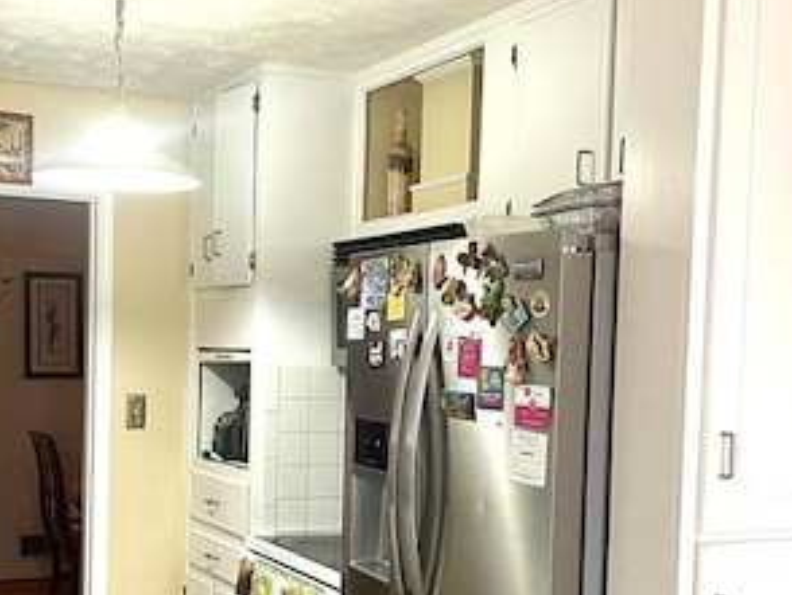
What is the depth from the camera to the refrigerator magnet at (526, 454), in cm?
236.9
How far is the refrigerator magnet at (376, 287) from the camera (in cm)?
294.5
